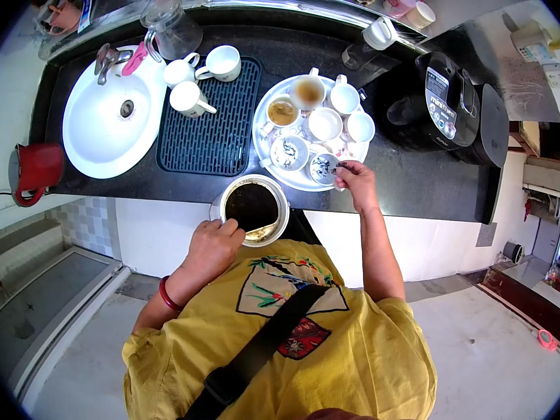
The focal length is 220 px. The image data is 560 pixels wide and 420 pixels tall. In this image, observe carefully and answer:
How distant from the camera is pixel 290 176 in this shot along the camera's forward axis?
0.54 meters

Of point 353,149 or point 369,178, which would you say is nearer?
point 369,178

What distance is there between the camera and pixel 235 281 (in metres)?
0.28

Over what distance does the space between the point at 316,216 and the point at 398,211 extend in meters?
0.68

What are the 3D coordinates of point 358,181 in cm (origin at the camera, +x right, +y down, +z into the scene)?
(15.8, -5.8, 41.4)

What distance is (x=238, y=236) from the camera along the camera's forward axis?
34.5 centimetres

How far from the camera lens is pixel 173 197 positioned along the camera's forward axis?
53.3 centimetres

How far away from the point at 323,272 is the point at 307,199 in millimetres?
252

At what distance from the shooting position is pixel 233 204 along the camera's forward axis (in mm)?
482

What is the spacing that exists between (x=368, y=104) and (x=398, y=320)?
0.55 meters

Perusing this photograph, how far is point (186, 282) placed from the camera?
30.9 cm

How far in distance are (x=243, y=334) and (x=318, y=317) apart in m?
0.09

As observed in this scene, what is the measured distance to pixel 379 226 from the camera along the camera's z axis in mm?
394

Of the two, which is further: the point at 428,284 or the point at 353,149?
the point at 428,284

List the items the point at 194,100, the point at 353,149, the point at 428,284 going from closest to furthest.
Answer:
the point at 194,100 < the point at 353,149 < the point at 428,284

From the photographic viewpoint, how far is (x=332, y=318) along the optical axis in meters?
0.22

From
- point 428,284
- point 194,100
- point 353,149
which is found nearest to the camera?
point 194,100

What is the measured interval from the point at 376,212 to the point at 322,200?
0.20 metres

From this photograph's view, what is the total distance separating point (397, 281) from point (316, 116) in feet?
1.30

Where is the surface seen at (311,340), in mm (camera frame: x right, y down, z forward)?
(32, 138, 196)

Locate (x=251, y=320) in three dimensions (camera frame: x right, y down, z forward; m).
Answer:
(-0.033, 0.126, 0.221)

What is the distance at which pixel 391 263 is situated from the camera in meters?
0.38
